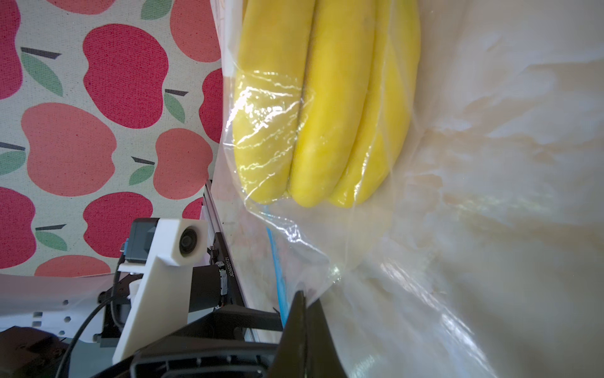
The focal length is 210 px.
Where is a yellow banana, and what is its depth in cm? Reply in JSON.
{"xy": [275, 30], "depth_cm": 8.6}
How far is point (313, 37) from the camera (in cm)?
9.1
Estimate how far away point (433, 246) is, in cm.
10.8
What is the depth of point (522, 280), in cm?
8.2
